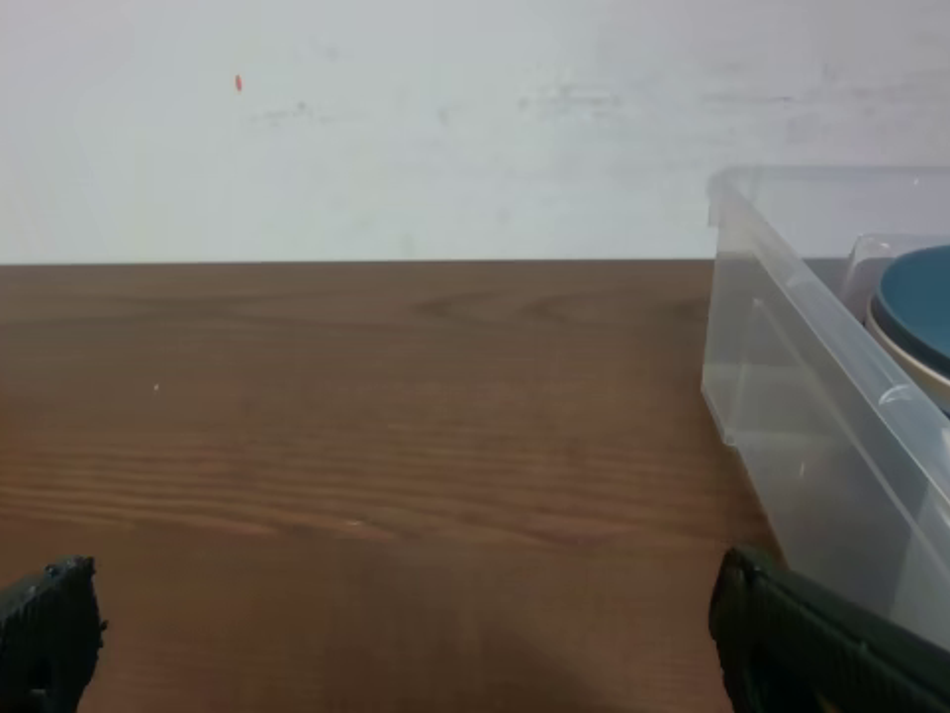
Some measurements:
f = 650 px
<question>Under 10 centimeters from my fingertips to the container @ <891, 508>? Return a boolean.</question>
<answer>false</answer>
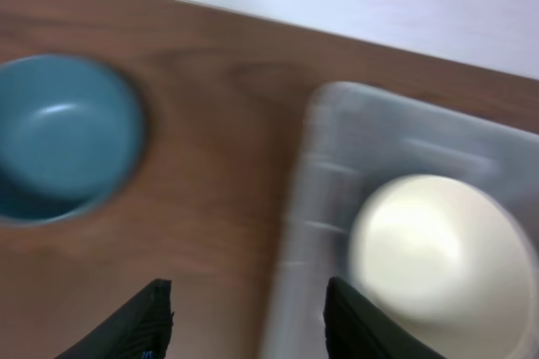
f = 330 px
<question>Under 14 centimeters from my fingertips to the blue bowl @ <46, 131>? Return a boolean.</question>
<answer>false</answer>
